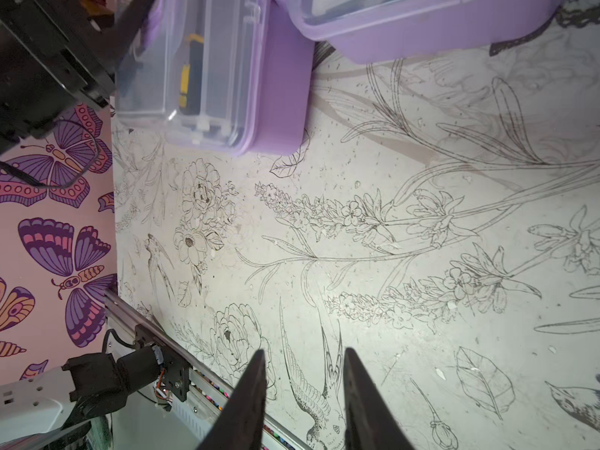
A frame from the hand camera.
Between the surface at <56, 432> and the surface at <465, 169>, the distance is 0.589m.
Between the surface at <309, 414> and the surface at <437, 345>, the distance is 0.175m.
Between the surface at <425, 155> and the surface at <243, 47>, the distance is 0.160m.
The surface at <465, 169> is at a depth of 0.185m.
